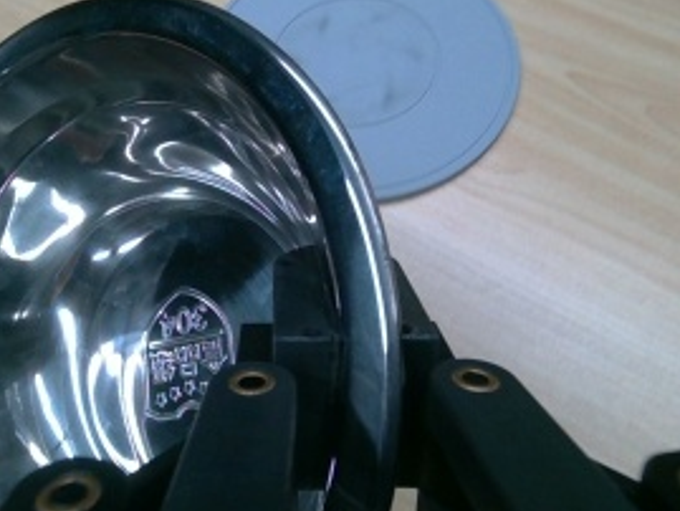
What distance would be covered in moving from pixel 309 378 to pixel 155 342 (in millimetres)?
97

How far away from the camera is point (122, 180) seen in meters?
0.157

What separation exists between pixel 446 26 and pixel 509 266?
0.429ft

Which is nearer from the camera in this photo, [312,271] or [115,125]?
[312,271]

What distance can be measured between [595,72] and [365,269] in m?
0.253

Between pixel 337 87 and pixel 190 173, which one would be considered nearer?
pixel 190 173

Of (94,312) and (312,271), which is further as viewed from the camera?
(94,312)

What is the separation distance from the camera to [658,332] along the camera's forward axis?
0.231 m

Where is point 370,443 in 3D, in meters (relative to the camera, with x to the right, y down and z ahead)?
(0.004, 0.025, 0.074)

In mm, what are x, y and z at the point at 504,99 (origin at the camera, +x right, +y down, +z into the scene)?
(77, -74, 269)

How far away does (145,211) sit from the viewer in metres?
0.160

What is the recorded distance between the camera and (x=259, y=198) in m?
0.138

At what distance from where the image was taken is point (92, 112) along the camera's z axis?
0.143 meters

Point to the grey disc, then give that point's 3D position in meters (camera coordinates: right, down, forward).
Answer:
(398, 64), at (0.028, -0.095, 0.277)

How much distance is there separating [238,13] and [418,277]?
17.3cm

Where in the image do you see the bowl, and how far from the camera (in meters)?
(66, 302), 0.161 meters

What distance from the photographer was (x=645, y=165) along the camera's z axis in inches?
10.22

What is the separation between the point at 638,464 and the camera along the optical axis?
0.696 ft

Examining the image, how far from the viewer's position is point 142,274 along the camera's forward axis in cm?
16.1
